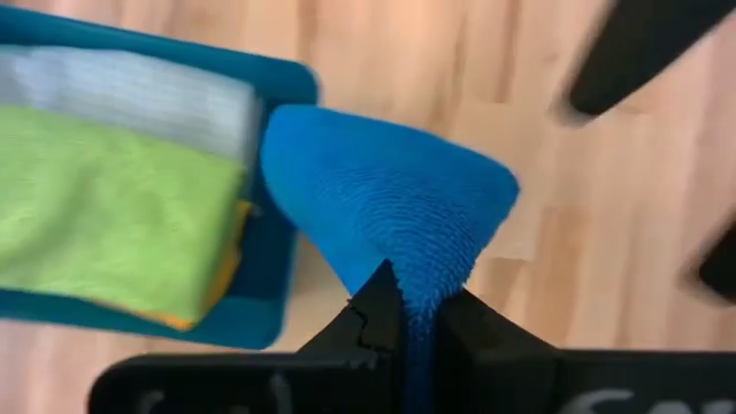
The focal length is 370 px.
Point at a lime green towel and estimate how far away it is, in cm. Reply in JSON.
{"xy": [119, 199], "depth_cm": 22.9}
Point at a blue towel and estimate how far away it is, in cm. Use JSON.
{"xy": [357, 182], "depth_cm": 11.5}
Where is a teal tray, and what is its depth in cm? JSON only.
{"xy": [244, 322], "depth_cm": 27.2}
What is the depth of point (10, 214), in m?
0.218
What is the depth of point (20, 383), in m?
0.292
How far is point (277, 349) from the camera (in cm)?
31.1
